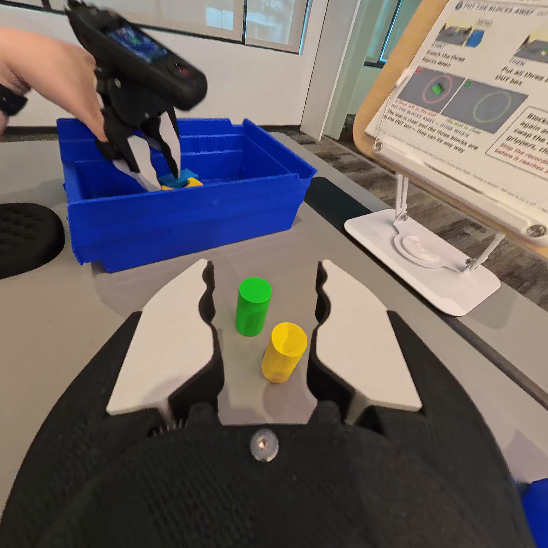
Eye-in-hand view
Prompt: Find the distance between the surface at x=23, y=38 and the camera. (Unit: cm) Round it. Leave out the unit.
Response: 22

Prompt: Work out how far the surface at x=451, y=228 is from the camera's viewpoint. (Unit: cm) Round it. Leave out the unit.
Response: 209

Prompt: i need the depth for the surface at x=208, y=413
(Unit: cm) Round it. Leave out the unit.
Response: 6

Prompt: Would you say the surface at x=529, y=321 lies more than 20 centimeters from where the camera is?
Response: yes

